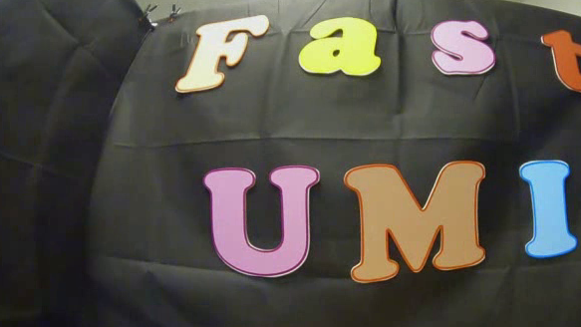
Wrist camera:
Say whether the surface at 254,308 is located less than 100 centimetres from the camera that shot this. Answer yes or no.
Yes
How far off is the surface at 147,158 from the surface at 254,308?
They're about 55.6 centimetres apart.
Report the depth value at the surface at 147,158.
87.9 centimetres from the camera.
